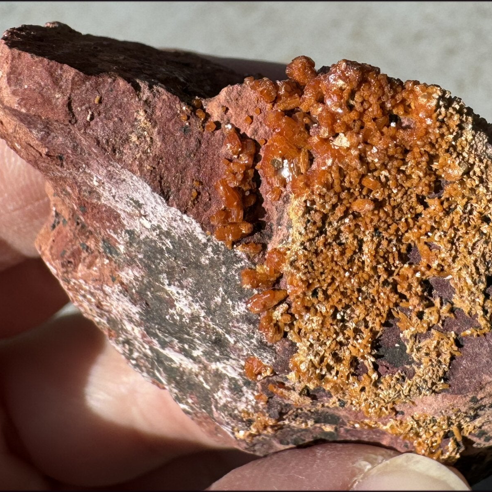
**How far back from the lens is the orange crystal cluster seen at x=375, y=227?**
11.4 centimeters

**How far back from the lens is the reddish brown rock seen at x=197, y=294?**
11.9 centimeters

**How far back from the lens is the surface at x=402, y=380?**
12.0 centimeters

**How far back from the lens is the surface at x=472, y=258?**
11.5 centimeters

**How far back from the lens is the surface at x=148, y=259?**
11.9 centimeters

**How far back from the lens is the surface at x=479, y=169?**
11.5 centimeters

